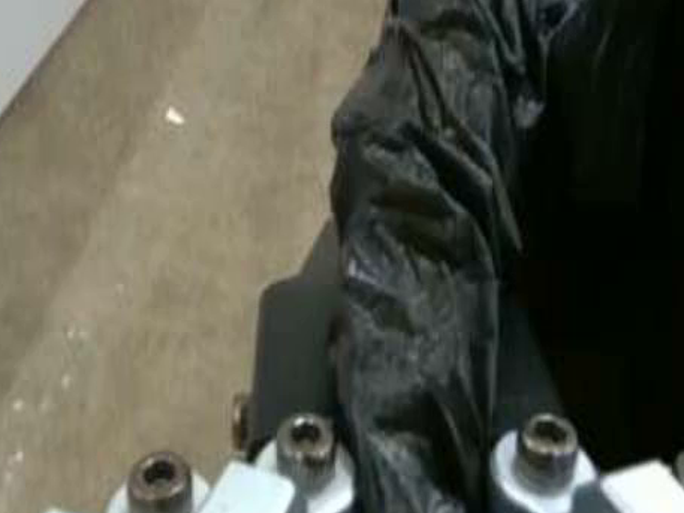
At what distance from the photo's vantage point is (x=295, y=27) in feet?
3.435

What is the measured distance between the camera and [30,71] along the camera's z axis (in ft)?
2.775

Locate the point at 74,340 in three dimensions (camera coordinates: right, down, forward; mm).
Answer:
(-246, 58, 669)

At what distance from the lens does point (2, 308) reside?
672mm

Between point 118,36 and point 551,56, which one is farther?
point 118,36

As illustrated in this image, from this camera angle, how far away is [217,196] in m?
0.815

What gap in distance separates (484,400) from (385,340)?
0.015 meters

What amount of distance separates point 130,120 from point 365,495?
0.823 meters

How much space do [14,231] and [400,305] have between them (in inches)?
27.96

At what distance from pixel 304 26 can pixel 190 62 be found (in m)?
0.187

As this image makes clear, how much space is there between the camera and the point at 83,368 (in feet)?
2.144

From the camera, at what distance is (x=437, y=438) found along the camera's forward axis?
97 millimetres

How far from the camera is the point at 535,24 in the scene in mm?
134

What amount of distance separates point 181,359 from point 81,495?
0.137 meters

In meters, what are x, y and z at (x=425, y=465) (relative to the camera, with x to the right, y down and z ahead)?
(0.011, 0.020, 0.096)

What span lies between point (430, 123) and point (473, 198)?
1.2 cm

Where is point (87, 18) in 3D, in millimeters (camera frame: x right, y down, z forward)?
(-334, -236, 961)

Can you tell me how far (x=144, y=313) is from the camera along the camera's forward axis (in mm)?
703

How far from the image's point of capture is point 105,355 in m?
0.667
